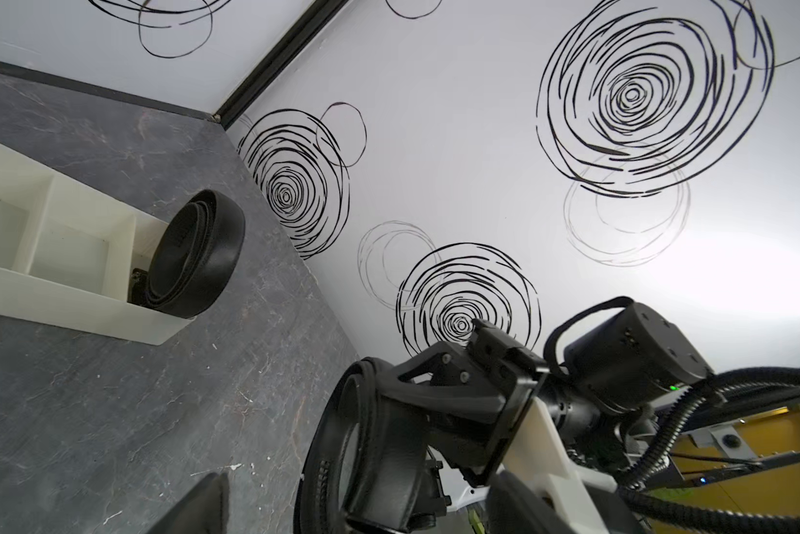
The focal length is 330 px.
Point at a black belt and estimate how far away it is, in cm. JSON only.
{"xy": [196, 256], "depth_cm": 32.3}
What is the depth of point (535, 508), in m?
0.072
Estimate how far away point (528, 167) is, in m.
0.623
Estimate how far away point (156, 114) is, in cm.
55.2
